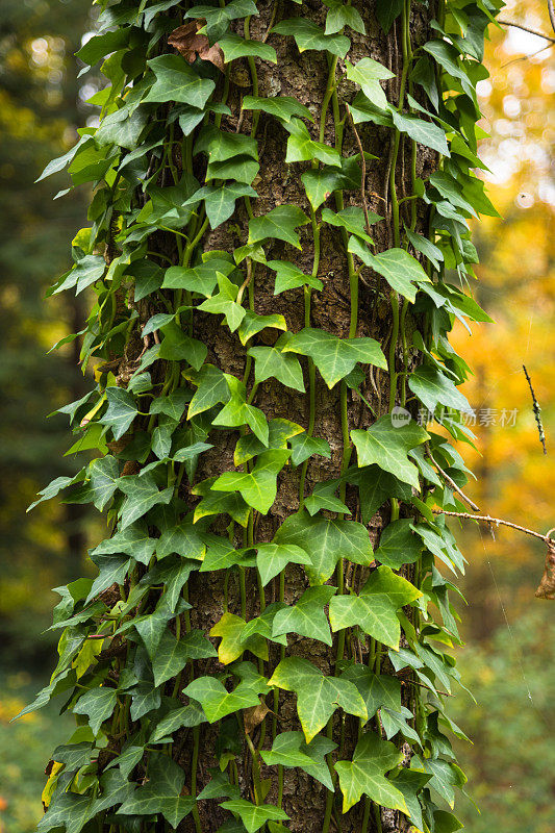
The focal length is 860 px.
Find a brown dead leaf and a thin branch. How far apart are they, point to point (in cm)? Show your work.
Brown dead leaf: pixel (196, 44), depth ≈ 51.9 cm
Thin branch: pixel (361, 171), depth ≈ 51.6 cm
Difference across the image ≈ 12.6 cm
Depth difference = 51.9 - 51.6 = 0.3 cm
Straight-line distance = √(difference across the image² + depth difference²) = √(12.6² + 0.3²) = 12.6 cm
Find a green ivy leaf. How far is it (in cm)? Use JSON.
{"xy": [335, 353], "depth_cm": 50.3}
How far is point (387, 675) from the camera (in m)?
0.519
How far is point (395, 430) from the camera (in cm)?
51.9
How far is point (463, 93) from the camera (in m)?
0.579
